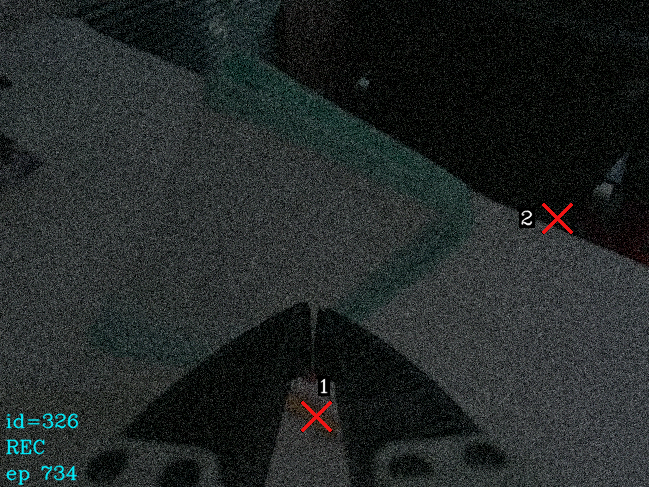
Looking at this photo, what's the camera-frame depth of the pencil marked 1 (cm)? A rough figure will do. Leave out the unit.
36
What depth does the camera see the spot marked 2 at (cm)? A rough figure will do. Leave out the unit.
77
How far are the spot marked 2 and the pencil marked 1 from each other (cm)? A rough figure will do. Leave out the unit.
59
